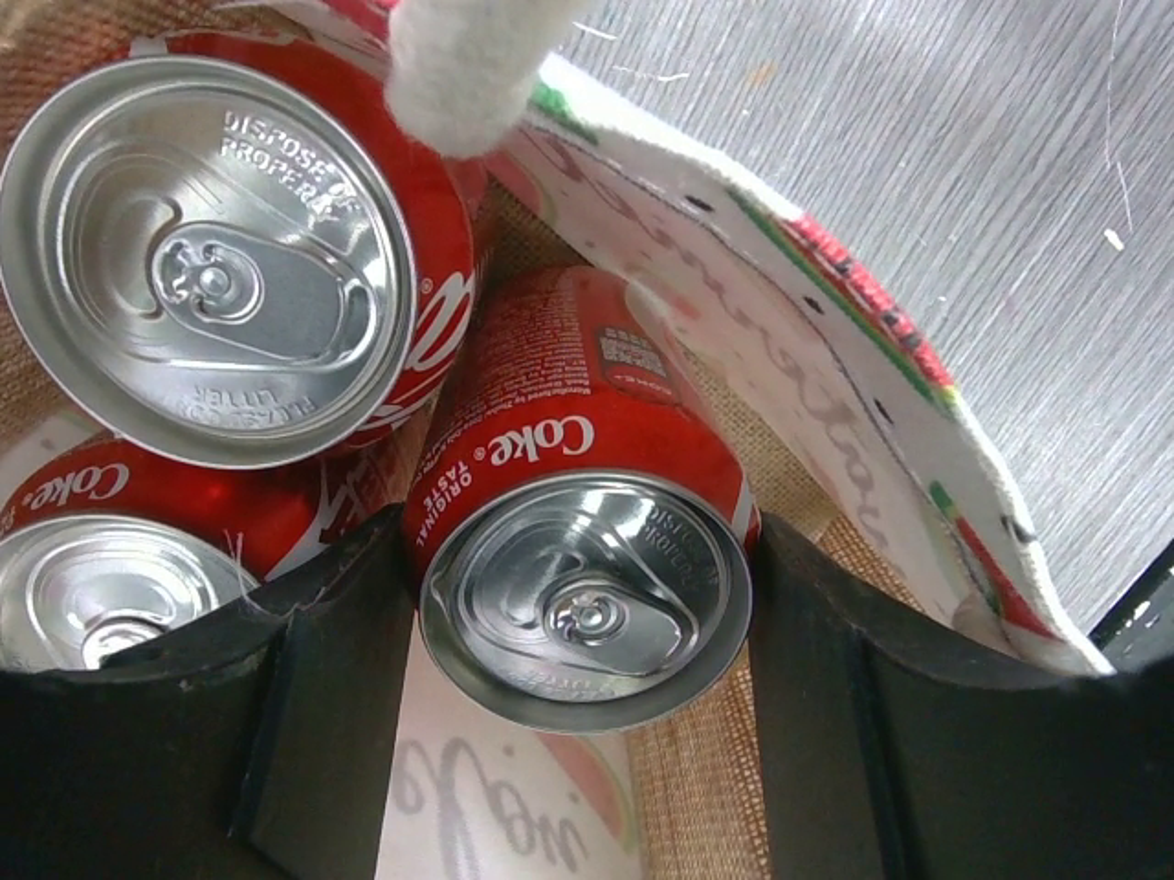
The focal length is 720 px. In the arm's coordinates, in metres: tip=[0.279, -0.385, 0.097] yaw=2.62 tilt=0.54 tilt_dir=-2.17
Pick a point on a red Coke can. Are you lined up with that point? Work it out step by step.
Red Coke can: at (587, 605)
Where the gripper would land: (576, 525)
Gap right in the image ≈ 0.000 m
Gap up in the image ≈ 0.006 m (measured in the arm's xy plane; from this camera angle, the point appears below the landing spot)
Image right, in the arm's axes = (cos(yaw), sin(yaw)) = (cos(2.62), sin(2.62)) = (-0.867, 0.498)
Image up, in the arm's axes = (-sin(yaw), cos(yaw)) = (-0.498, -0.867)
Move = gap right · image right + gap up · image up = 0.000 · (-0.867, 0.498) + 0.006 · (-0.498, -0.867) = (-0.003, -0.005) m
Target = tip + move = (0.279, -0.385) + (-0.003, -0.005) = (0.276, -0.390) m
Distance to move = √((-0.003)² + (-0.005)²) = 0.006 m
Lined up (within 0.02 m)? 0.006 < 0.02, so yes
